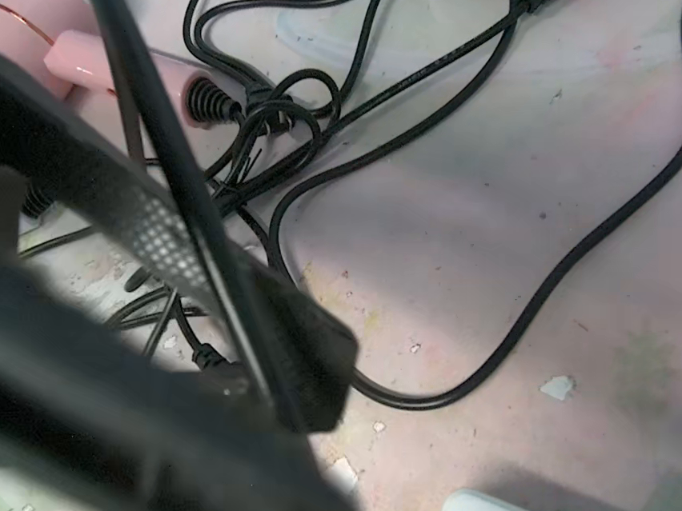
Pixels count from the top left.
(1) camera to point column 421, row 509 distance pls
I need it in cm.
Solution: 20.3 cm
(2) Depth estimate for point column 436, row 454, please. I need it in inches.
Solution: 8.3 in
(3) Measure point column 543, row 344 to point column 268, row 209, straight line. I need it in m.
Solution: 0.158 m
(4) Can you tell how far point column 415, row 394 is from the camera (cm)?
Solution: 22.5 cm
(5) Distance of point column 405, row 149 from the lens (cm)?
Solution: 28.7 cm
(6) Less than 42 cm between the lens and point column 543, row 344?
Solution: Yes
